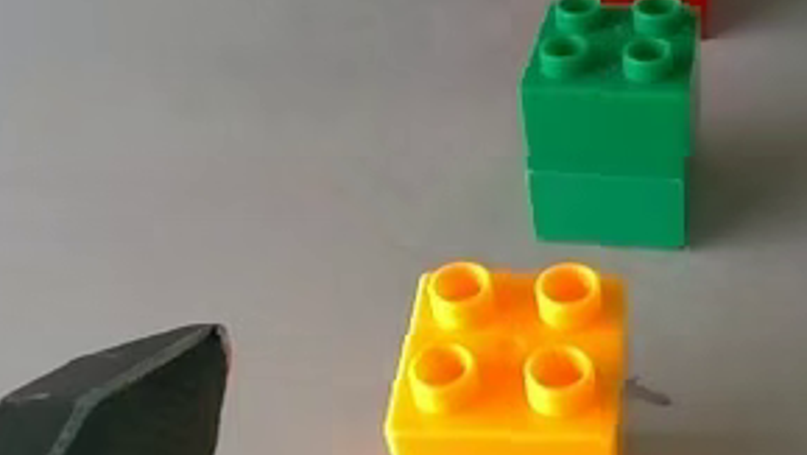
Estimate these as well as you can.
width (the green cube at (612,68)):
0.03 m
the green cube at (612,68) depth (from camera):
0.20 m
